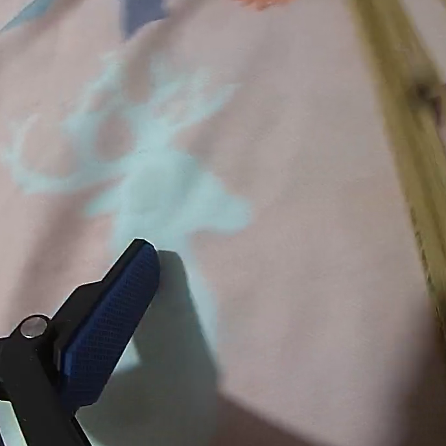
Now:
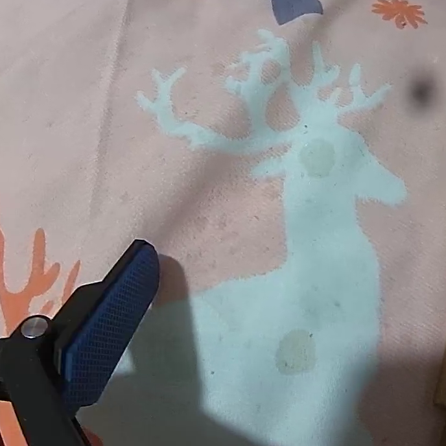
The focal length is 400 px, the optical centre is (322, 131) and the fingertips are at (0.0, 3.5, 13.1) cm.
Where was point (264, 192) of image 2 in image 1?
[99, 231]
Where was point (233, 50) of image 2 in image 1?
[77, 83]
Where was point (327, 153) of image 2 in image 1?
[155, 182]
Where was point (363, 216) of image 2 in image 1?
[194, 249]
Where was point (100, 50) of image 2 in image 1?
out of view
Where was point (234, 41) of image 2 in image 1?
[80, 73]
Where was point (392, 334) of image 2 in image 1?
[232, 383]
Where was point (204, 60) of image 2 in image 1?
[53, 100]
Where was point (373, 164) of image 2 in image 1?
[207, 185]
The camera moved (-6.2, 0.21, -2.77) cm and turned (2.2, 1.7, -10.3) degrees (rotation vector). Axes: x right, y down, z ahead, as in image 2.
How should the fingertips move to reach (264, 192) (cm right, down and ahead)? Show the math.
In image 1: (99, 231)
Lens distortion: too large to triangulate
Estimated depth ≈ 13.6 cm
Right of the camera = (x - centre x) × depth / focal length = (264 - 322) × 13.6 / 400 = -2.0 cm
Down from the camera = (y - centre y) × depth / focal length = (192 - 131) × 13.6 / 400 = 2.1 cm
Offset = (right, down, depth) - fingertips = (-2.0, 2.1, 13.6) - (0.0, 3.5, 13.1) = (-2.0, -1.4, 0.5) cm
Between the fingers? maybe
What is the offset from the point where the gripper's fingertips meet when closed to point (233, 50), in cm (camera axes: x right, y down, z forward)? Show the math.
In image 1: (77, 83)
Lens distortion: too large to triangulate
Estimated depth ≈ 16.9 cm
Right of the camera ≈ -3.9 cm
Down from the camera ≈ -3.5 cm
Offset = (right, down, depth) - fingertips = (-3.9, -3.5, 16.9) - (0.0, 3.5, 13.1) = (-3.9, -7.0, 3.8) cm
Between the fingers? no
